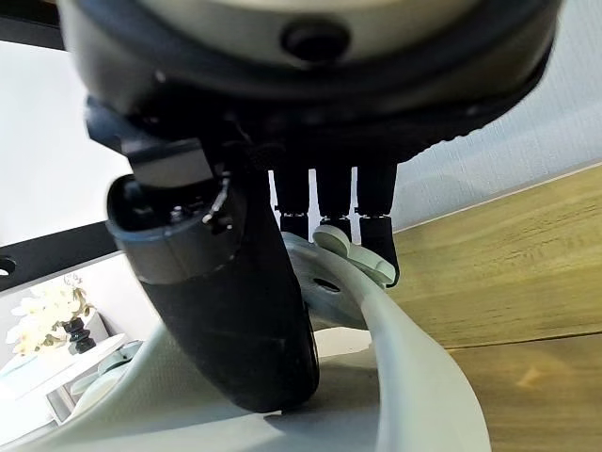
- less depth (the spot at (477, 105) vs the spot at (355, 293)): spot at (477, 105)
- the spot at (142, 50) → the spot at (355, 293) length (m): 0.073
- nearest to cam (the spot at (171, 322)|the spot at (316, 312)): spot at (171, 322)
- estimated 3D distance, the spot at (359, 93) to the spot at (340, 93) (m): 0.003
- the spot at (171, 322) → the spot at (477, 105) length (m): 0.076
- camera depth of the spot at (340, 93) (m): 0.048
- distance from camera to the spot at (142, 50) (m): 0.044
- camera-to-spot at (359, 93) distance (m): 0.048
